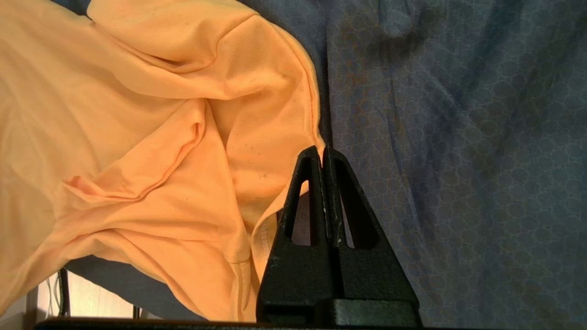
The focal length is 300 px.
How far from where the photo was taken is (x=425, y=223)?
0.527ft

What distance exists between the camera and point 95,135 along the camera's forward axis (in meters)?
0.242

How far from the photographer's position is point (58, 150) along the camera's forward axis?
0.260 meters

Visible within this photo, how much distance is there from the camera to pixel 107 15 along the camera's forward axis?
20.4cm

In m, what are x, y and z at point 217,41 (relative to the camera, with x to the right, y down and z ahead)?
(-0.049, -0.078, 0.182)

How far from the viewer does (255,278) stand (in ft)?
0.645

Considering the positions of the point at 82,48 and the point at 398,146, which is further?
the point at 82,48

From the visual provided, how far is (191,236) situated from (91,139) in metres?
0.124

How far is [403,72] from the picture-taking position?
169 millimetres

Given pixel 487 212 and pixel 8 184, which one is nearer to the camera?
pixel 487 212

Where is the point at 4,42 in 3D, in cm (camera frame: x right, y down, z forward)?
(-27.1, -11.5, 27.0)

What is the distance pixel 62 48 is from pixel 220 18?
0.166 metres

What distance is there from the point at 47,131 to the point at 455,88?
33.1 cm

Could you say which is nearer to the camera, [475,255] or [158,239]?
[475,255]

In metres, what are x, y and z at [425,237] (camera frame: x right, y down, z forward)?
(0.071, 0.039, 0.161)

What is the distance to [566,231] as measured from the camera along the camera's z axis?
148 mm

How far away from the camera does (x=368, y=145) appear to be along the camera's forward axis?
169 mm

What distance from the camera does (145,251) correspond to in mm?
223

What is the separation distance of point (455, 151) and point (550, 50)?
6.3 cm

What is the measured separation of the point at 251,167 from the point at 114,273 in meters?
0.220

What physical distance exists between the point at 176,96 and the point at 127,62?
4.5 centimetres
